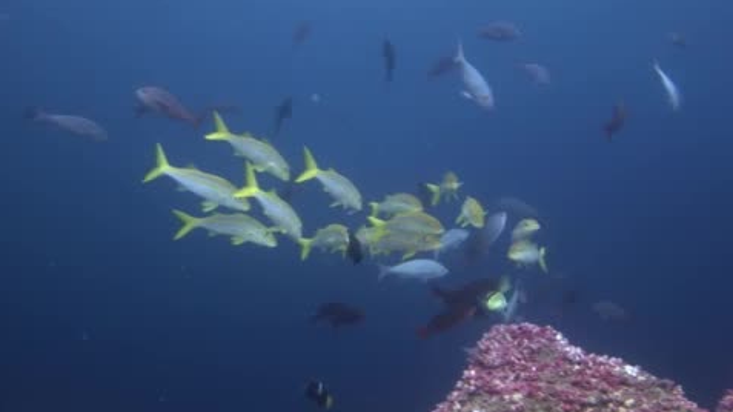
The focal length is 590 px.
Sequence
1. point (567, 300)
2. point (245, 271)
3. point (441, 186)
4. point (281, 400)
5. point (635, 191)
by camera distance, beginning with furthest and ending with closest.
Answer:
point (635, 191) > point (245, 271) > point (281, 400) > point (567, 300) > point (441, 186)

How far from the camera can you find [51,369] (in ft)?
60.6

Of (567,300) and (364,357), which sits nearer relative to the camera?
(567,300)

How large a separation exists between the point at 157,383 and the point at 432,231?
14047 mm

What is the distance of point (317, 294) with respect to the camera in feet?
67.1

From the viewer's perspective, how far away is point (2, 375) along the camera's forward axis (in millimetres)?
17967

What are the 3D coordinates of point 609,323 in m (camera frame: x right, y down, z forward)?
(8.44, 4.08, 20.45)

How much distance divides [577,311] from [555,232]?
28.7 feet

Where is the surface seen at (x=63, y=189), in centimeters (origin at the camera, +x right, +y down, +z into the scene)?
(-1463, -80, 2933)

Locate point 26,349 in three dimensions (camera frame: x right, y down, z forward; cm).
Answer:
(-1093, 462, 1978)

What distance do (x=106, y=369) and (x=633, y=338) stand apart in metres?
17.7

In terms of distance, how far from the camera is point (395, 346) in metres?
19.4

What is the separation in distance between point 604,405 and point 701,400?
17.1 m

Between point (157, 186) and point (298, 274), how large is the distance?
29.9 feet

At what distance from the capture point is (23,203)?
1059 inches

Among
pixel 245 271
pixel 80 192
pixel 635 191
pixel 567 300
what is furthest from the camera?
pixel 635 191

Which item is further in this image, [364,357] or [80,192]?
[80,192]

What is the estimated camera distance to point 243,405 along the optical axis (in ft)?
58.6

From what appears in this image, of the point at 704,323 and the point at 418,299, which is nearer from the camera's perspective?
the point at 418,299

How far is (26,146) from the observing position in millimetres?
33217

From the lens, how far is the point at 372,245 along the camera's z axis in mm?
7502

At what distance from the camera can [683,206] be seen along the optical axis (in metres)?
34.8

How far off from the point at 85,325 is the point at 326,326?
8.51 m
